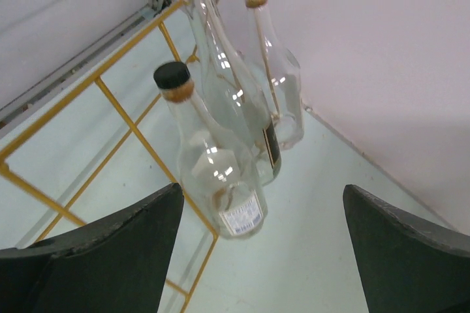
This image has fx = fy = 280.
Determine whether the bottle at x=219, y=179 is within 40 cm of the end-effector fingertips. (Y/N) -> Y
